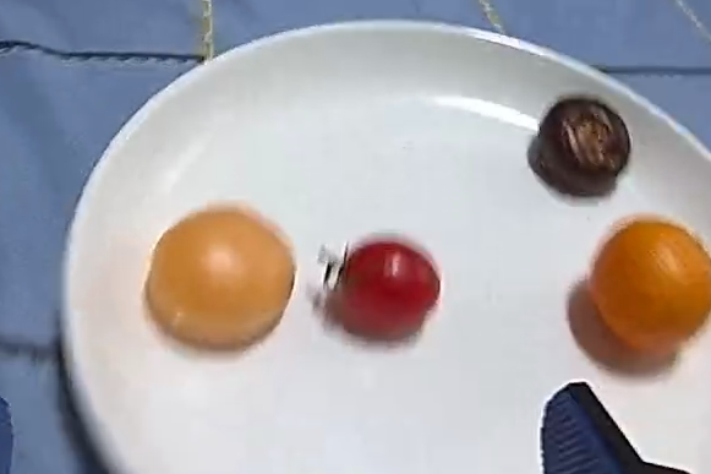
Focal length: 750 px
Operator: The gripper is over the large orange mandarin at (655, 281) and must go to the tomato at (383, 287). Which way across the image should it move, left or right?
Robot: Left.
Operator: Suppose each object is pasted where the other one was. Is the tomato at (383, 287) now to the left or right of the large orange mandarin at (655, 281)?
Robot: Right.
